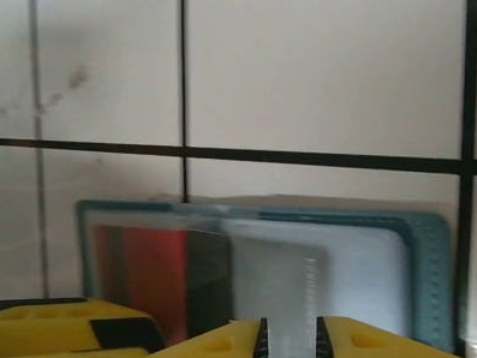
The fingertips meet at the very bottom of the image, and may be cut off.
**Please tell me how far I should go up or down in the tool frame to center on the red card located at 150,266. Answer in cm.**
Down 3.9 cm.

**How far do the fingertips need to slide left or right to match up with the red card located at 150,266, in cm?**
Left 5.1 cm.

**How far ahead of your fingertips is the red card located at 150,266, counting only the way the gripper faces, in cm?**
7.4 cm.

